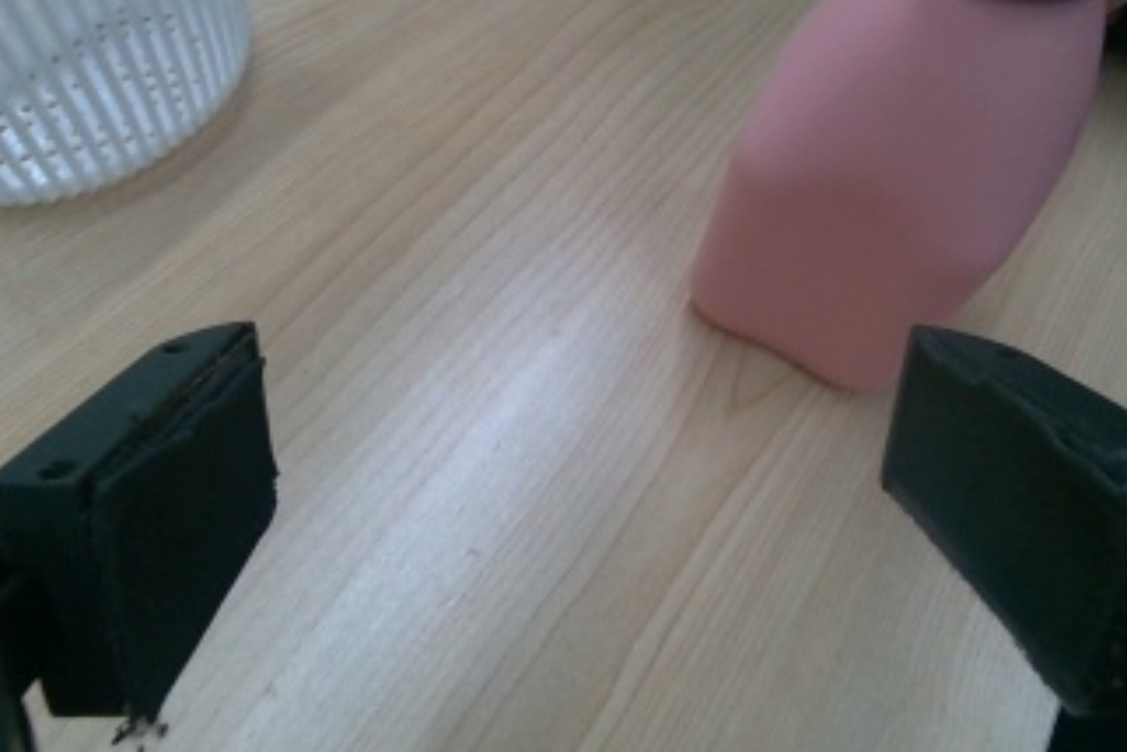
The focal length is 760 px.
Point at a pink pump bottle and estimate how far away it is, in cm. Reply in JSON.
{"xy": [922, 110], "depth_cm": 14.7}
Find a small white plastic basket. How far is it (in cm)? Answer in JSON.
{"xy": [19, 71], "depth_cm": 20.3}
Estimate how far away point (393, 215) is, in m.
0.25
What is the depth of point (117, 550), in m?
0.07
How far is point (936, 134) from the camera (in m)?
0.15
